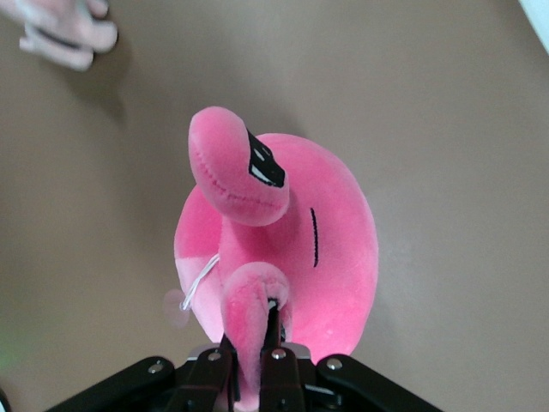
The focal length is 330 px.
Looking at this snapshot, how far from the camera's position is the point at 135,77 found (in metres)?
0.51

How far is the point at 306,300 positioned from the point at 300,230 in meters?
0.04

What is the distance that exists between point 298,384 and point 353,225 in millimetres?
115

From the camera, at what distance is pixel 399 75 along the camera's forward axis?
453 millimetres

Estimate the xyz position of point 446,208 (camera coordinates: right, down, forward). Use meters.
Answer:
(0.229, 0.001, 0.445)

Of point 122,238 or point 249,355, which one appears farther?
point 122,238

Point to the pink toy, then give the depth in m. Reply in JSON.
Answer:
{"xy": [283, 249], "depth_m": 0.171}

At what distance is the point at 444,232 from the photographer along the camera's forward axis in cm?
44.5

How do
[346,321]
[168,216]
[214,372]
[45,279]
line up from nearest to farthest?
1. [214,372]
2. [346,321]
3. [168,216]
4. [45,279]

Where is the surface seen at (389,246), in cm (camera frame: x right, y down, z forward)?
(15.6, 5.4, 45.7)

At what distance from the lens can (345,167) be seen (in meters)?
0.23

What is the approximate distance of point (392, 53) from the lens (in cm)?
45.4

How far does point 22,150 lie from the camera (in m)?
0.55

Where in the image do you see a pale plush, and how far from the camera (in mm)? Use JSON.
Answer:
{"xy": [64, 30], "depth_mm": 448}

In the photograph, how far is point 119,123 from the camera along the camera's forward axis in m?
0.52

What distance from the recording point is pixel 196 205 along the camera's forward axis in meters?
0.21

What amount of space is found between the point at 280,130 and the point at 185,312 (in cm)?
30.7

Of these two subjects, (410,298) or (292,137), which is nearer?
(292,137)

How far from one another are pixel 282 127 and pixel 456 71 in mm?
245
